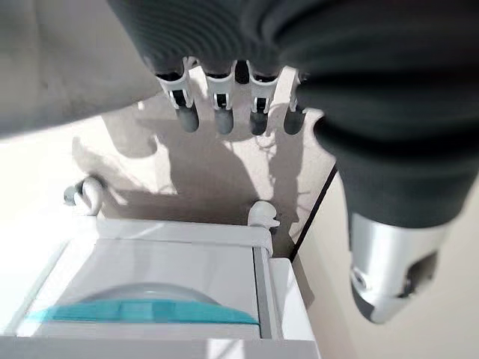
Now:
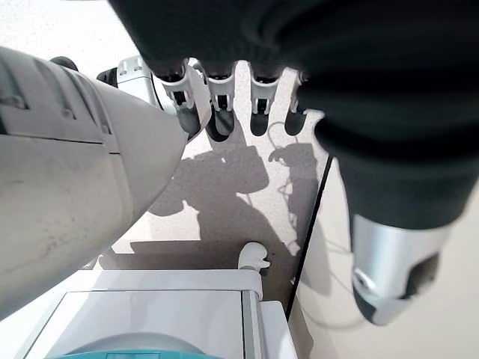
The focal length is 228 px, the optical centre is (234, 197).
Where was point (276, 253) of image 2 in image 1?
[285, 212]
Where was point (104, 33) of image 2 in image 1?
out of view
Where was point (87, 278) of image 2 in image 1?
[92, 226]
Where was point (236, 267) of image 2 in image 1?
[245, 223]
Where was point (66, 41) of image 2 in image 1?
out of view
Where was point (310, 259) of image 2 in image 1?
[319, 220]
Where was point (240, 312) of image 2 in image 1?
[251, 267]
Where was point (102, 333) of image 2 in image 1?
[112, 282]
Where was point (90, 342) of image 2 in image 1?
[100, 290]
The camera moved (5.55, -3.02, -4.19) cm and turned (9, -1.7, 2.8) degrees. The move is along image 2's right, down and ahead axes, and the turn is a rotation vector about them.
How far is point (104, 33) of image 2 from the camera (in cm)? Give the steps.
Match in image 1: out of view, so can't triangulate
Depth by eye ≈ 53.0 cm
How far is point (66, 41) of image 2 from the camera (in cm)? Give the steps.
Match in image 1: out of view, so can't triangulate
Depth by eye ≈ 54.1 cm
